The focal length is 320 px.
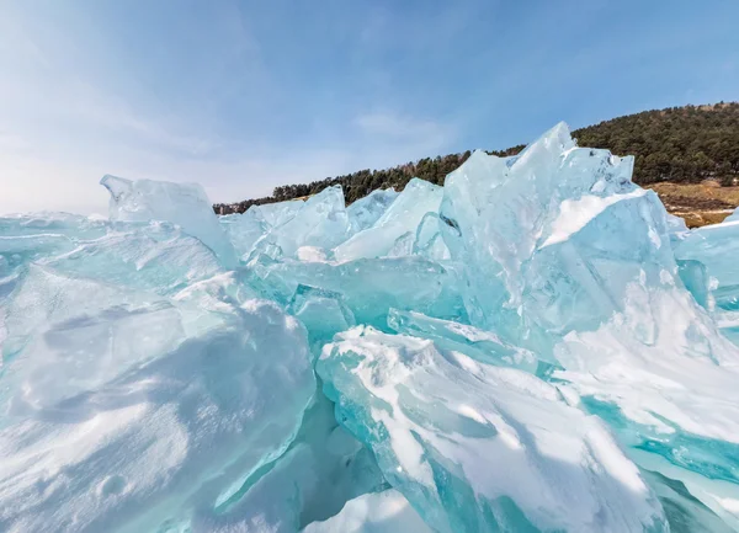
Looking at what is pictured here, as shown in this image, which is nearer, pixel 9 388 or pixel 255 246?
pixel 9 388

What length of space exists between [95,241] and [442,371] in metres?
2.59

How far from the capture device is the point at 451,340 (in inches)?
76.1

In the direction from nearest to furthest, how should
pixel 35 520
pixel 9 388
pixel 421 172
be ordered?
pixel 35 520 → pixel 9 388 → pixel 421 172

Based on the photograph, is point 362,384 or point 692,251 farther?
point 692,251

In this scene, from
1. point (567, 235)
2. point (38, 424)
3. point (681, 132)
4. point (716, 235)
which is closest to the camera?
point (38, 424)

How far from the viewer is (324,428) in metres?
1.48

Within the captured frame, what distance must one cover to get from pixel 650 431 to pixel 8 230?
4566mm

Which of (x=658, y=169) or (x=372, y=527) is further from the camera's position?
(x=658, y=169)

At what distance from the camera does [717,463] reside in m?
1.21

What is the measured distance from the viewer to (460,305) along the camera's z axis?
9.37 ft

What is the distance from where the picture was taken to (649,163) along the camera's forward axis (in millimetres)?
28312

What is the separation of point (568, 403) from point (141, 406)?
1.78 meters

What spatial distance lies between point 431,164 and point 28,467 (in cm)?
2997

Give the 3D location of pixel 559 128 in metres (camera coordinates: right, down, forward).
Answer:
(1.55, -1.12, 2.58)

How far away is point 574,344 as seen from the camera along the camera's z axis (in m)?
1.97

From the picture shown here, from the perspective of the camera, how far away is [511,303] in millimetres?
2266

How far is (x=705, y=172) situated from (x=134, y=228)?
136 ft

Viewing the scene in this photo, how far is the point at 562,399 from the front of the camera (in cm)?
144

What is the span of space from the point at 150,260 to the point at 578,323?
9.60 ft

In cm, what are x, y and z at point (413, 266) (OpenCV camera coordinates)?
(33, 0, 237)

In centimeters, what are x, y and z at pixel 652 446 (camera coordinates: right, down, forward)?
(121, 77, 136)

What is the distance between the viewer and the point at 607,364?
1.82 meters
